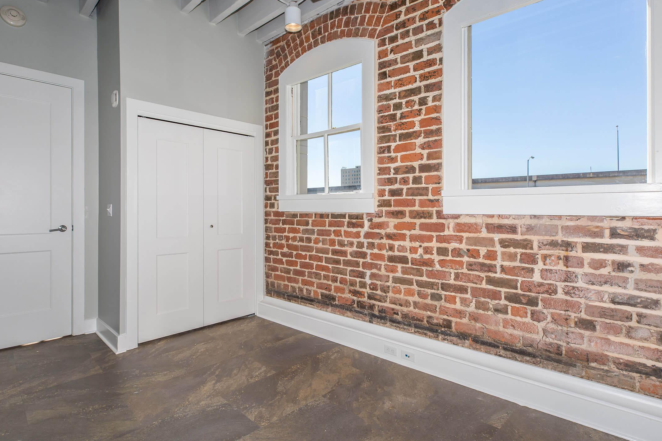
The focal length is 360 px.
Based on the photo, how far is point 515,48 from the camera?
2.46 metres

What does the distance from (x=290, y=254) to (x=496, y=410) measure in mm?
2347

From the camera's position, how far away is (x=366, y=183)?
123 inches

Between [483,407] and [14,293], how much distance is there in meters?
3.90

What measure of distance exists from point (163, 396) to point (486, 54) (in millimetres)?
3254

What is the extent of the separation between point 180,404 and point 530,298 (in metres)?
2.35

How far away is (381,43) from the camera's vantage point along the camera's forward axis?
118 inches

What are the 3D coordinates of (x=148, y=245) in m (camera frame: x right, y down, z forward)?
(-1.68, 0.23, 3.20)

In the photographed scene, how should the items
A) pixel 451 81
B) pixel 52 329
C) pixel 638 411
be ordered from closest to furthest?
pixel 638 411 < pixel 451 81 < pixel 52 329

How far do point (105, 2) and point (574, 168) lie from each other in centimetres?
413

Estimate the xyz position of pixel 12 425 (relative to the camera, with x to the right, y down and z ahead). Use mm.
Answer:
(-1842, 1187, 1972)

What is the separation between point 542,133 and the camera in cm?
237

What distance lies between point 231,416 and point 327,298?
154 centimetres

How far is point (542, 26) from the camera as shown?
2345mm

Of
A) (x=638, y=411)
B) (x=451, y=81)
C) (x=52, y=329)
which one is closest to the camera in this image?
(x=638, y=411)

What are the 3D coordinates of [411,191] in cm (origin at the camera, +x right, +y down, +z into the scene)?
(64, -23, 285)

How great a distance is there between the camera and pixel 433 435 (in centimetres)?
199

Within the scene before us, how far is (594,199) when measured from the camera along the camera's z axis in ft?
6.93

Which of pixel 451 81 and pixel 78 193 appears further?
pixel 78 193

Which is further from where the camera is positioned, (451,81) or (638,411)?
(451,81)

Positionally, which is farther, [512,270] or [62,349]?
[62,349]

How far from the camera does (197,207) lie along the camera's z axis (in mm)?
3556

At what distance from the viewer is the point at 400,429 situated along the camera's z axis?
2048mm
